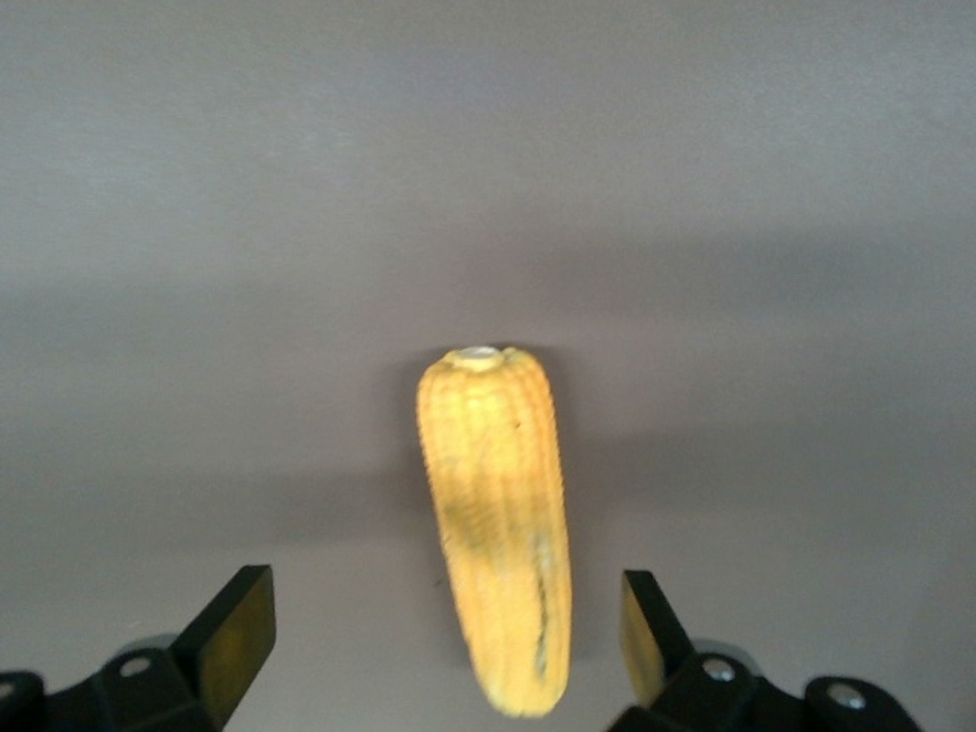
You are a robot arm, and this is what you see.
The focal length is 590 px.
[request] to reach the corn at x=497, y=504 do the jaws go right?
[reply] Yes.
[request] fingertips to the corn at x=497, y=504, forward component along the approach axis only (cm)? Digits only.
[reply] 4.3
